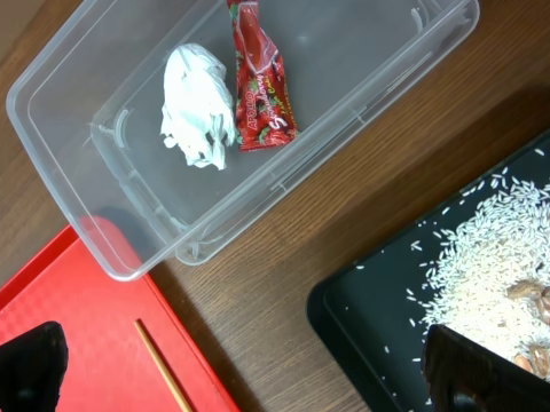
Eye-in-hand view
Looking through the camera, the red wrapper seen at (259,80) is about 12.3 inches away.
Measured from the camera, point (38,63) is 10.5 inches away.
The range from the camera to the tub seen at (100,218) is 10.9 inches.
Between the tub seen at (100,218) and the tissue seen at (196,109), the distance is 4.8 inches.
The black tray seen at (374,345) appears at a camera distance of 12.2 inches.
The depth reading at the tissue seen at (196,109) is 12.4 inches.
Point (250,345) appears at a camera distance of 13.2 inches.
